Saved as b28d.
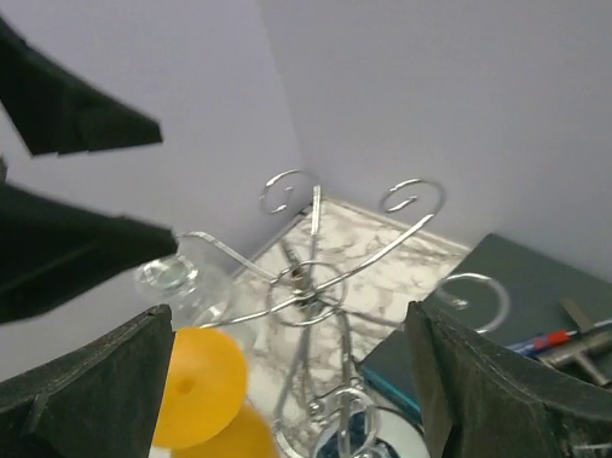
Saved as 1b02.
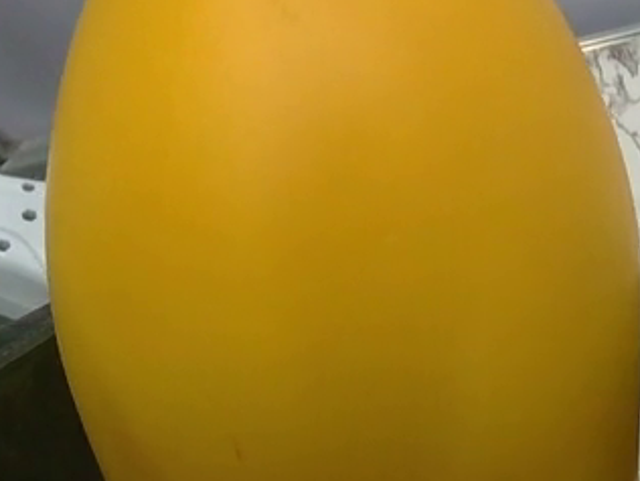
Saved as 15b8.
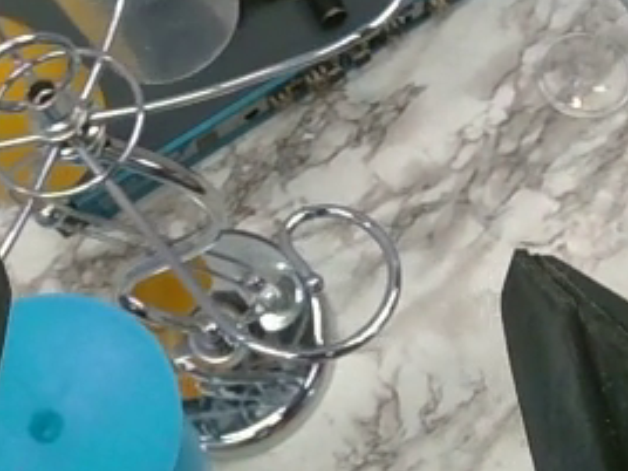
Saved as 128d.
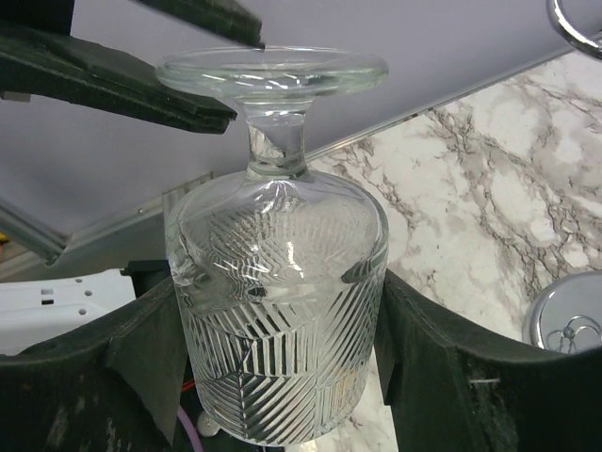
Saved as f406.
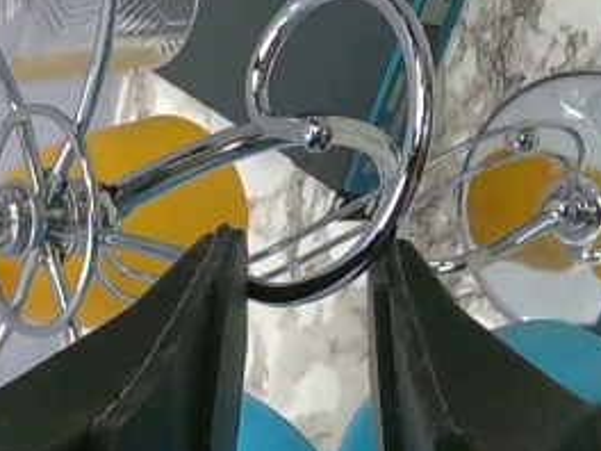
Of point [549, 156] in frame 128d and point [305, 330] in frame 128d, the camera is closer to point [305, 330] in frame 128d.
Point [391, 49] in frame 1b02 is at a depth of 0.078 m.
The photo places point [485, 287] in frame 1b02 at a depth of 0.087 m.
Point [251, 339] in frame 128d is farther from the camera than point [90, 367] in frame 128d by 0.021 m.
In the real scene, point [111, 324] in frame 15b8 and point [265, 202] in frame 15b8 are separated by 0.373 m, point to point.
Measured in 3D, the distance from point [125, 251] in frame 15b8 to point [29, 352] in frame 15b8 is 0.373 m.
